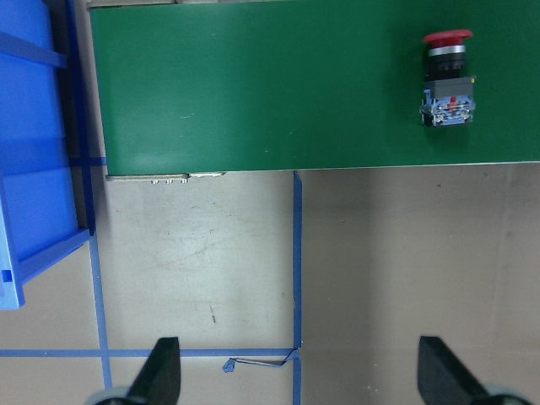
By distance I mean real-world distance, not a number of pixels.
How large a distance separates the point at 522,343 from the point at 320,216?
0.301m

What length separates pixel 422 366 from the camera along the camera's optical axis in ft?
0.463

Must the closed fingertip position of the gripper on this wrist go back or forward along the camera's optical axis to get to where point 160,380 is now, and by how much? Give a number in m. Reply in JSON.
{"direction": "back", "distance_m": 0.040}

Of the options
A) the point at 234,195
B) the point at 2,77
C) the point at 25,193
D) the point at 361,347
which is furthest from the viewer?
the point at 361,347

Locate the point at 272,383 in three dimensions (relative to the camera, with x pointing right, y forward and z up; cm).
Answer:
(0.0, 49.3, -22.6)

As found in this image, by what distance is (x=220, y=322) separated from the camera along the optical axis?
1.567 feet

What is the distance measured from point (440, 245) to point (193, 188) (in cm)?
29.3

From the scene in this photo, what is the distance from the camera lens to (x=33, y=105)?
14.70 inches

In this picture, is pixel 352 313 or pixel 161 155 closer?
pixel 161 155

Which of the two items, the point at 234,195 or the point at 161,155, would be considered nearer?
the point at 161,155

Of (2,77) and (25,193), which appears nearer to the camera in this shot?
(2,77)

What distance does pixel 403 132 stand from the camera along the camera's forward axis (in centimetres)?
36.7

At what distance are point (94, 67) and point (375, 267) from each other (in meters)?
0.387

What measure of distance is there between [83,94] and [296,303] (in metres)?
0.338

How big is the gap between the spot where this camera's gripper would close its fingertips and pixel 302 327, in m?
0.332

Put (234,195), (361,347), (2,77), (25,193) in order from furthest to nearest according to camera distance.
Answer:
1. (361,347)
2. (234,195)
3. (25,193)
4. (2,77)

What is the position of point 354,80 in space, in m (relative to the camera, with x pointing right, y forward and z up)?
(0.076, 0.358, 0.113)

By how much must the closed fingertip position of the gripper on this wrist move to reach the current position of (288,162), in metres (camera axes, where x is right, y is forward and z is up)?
(0.003, 0.212, 0.097)

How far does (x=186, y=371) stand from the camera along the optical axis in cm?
49.1

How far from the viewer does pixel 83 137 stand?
43.5 centimetres

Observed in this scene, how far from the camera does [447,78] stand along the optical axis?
0.338 m

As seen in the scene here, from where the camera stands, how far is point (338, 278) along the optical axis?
46.6cm

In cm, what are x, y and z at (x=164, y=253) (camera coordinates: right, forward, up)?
(-12.7, 46.1, -5.8)

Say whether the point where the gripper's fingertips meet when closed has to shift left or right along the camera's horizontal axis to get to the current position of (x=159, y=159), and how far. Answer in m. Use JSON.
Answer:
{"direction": "left", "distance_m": 0.120}

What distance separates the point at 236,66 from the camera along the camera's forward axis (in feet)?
1.167

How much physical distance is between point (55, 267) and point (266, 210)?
260mm

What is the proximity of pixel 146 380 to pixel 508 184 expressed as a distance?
0.454 m
